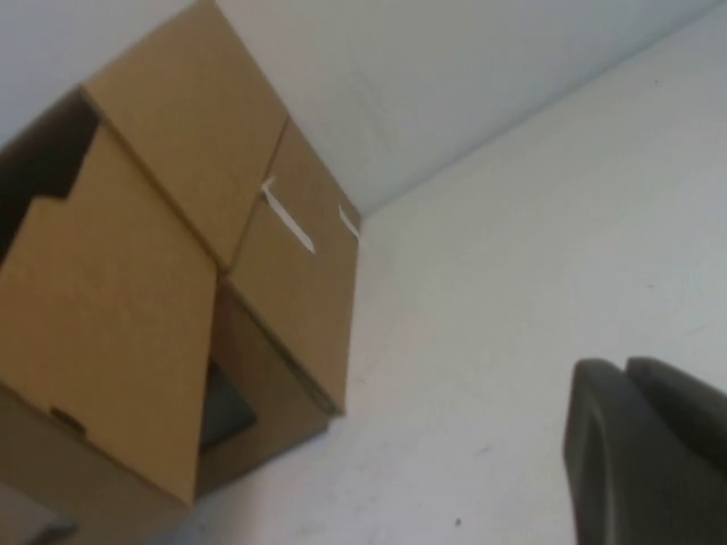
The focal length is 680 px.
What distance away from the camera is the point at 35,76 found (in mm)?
697

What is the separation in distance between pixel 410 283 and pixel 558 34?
0.302 metres

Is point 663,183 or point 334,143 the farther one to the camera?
point 334,143

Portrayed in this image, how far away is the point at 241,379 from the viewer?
482mm

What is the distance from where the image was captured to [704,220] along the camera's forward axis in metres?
0.431

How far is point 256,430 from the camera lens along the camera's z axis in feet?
1.650

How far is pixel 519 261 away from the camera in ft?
1.712

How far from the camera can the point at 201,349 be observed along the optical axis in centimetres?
40.2

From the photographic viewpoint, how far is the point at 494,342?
1.517 ft

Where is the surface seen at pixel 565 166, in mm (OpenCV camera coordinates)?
(182, -99, 597)

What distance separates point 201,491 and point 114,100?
0.969 ft

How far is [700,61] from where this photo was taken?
0.600m

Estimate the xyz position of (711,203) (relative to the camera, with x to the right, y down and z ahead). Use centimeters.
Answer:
(22.7, -4.9, 44.0)

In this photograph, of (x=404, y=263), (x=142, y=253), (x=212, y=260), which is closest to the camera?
(x=142, y=253)

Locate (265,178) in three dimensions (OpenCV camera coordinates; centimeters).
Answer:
(-7.6, -8.6, 58.3)

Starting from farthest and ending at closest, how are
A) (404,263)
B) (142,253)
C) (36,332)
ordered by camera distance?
(404,263) > (142,253) > (36,332)

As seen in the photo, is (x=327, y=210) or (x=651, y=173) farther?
(x=327, y=210)

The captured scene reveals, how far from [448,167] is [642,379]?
26.30 inches

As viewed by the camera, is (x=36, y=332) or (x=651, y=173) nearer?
(x=36, y=332)

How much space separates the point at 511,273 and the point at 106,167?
11.52 inches

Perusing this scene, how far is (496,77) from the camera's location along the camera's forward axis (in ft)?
2.320

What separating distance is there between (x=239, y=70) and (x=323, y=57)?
0.096m

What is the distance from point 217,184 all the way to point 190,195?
0.047 meters
